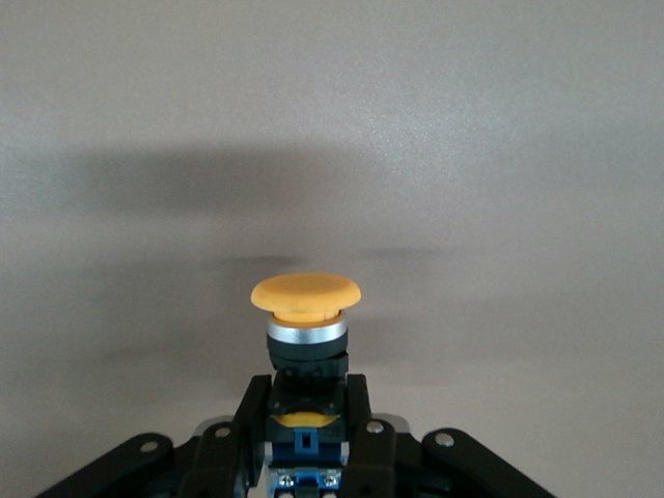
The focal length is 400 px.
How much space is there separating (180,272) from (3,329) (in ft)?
0.32

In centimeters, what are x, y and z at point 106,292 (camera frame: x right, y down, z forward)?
(-11.6, 2.1, 20.4)

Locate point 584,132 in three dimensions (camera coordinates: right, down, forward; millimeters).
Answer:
(122, -58, 195)

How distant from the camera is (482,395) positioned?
22.6 cm

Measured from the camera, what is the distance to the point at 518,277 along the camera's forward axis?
0.21 m

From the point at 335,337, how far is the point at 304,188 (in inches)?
3.29

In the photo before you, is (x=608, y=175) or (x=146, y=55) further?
(x=608, y=175)

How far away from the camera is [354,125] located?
0.19 metres

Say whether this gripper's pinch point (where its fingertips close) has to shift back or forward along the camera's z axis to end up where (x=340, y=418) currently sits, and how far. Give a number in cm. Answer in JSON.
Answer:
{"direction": "back", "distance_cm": 2.8}

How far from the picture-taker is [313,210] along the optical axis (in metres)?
0.20

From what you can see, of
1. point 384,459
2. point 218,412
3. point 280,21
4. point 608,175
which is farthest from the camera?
point 218,412

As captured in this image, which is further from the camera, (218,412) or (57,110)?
(218,412)

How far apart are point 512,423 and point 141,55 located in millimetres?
272

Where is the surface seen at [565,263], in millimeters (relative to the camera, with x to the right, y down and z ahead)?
(122, 7, 210)

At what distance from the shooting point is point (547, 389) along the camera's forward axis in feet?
0.74

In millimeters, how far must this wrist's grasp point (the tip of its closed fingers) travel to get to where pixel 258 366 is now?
61

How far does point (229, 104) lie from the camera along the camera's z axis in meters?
0.19

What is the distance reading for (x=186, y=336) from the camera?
211 millimetres

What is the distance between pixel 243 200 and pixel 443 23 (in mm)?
124

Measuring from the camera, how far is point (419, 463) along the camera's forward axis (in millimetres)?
108

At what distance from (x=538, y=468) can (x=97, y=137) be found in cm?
30.2

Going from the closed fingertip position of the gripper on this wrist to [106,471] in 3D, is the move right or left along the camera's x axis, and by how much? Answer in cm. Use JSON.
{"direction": "left", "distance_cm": 4.6}

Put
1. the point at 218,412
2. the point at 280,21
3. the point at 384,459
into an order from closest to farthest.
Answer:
the point at 384,459
the point at 280,21
the point at 218,412

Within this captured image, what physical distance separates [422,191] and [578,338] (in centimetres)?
12.2

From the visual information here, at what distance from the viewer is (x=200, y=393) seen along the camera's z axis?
8.61 inches

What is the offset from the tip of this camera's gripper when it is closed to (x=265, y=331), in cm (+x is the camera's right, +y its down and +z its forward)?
(-2.6, -1.7, 4.8)

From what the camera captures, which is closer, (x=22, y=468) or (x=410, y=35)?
(x=410, y=35)
